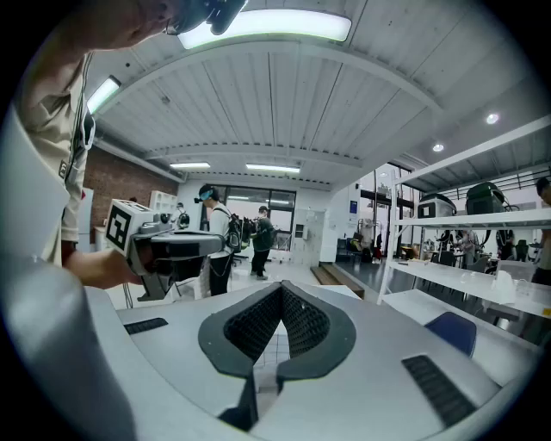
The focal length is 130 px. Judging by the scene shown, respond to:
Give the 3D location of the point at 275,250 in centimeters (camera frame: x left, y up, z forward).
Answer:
(16.0, -100.5, 433.7)

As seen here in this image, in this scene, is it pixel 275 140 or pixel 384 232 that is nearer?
pixel 275 140

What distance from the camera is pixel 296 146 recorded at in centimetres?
250.3

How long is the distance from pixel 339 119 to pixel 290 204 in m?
3.37

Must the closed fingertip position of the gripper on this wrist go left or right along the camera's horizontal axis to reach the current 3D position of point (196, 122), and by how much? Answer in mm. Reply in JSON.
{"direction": "left", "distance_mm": 1530}

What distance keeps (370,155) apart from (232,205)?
179.70 inches

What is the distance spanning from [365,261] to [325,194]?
284.6cm

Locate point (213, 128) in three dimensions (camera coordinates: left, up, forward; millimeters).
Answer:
(1289, 1751, 2026)

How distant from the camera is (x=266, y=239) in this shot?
2905mm

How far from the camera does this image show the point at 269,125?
6.359ft

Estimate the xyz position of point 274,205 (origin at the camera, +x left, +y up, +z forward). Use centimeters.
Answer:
(23.8, 55.6, 478.0)

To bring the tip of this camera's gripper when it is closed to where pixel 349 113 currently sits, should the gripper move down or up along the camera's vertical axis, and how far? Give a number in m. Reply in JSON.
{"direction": "up", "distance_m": 1.569}

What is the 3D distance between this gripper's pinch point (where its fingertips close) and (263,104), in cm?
222.0

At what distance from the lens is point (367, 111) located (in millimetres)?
1281

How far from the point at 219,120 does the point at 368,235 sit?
546.1cm

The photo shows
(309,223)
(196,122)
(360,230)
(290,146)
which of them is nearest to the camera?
(196,122)

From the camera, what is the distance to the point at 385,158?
192.0cm

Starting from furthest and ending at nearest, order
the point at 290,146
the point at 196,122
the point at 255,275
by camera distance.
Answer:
the point at 255,275 → the point at 290,146 → the point at 196,122

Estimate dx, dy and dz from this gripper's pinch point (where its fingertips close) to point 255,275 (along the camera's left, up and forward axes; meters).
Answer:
(0.628, -1.315, 2.983)

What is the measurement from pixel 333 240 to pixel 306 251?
0.92 m

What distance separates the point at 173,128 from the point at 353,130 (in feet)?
11.15

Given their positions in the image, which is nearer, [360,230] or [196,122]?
[196,122]

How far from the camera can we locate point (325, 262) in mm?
3969

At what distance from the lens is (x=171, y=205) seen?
4025 mm

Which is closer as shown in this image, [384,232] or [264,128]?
[264,128]

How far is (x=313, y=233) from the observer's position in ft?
13.12

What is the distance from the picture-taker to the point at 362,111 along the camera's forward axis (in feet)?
4.30
